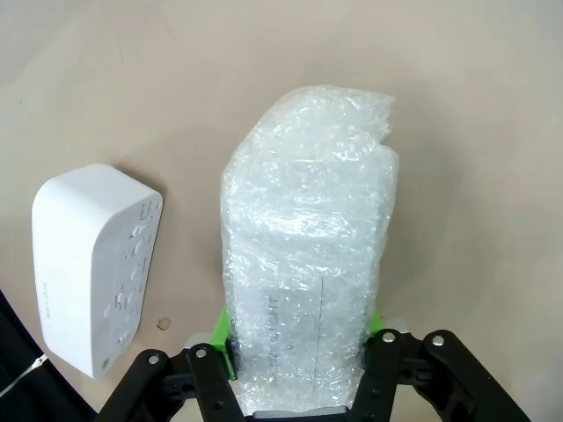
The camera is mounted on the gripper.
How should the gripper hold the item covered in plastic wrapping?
Close on it gently but firmly from both sides, since the wrapping may slip or squash.
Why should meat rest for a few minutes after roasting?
Resting helps the meat keep more of its juices when it is cut.
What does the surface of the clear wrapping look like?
It is shiny, crinkled and bumpy, like bubble wrap.
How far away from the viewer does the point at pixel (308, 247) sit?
97 mm
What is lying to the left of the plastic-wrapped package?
A white device with rounded corners
